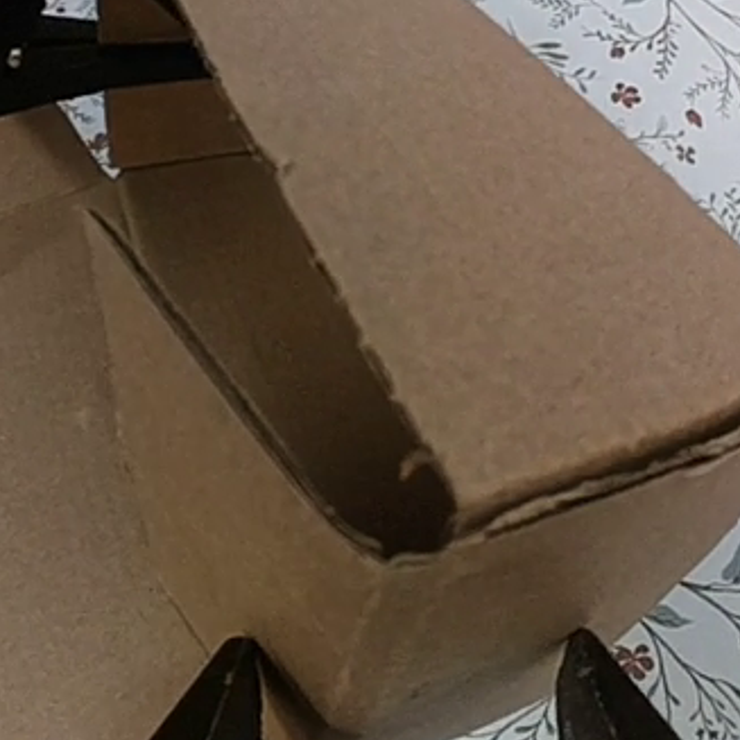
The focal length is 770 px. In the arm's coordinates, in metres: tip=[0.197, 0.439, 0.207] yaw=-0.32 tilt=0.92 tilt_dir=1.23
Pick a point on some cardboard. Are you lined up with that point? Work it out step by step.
Cardboard: at (345, 299)
Spot straight below the gripper: (406, 668)
Offset right in the picture ≈ -0.006 m
Offset up in the picture ≈ 0.032 m
Picture right, in the arm's axes = (cos(yaw), sin(yaw)) = (cos(-0.32), sin(-0.32)) = (0.949, -0.315)
Picture up, in the arm's axes = (-sin(yaw), cos(yaw)) = (0.315, 0.949)
Move = offset right × picture right + offset up × picture up = -0.006 × (0.949, -0.315) + 0.032 × (0.315, 0.949) = (0.004, 0.032) m
Target = tip + move = (0.197, 0.439) + (0.004, 0.032) = (0.201, 0.471) m
Length of the move = √(0.004² + 0.032²) = 0.032 m
Lined up (within 0.02 m)? 0.032 ≥ 0.02, so no
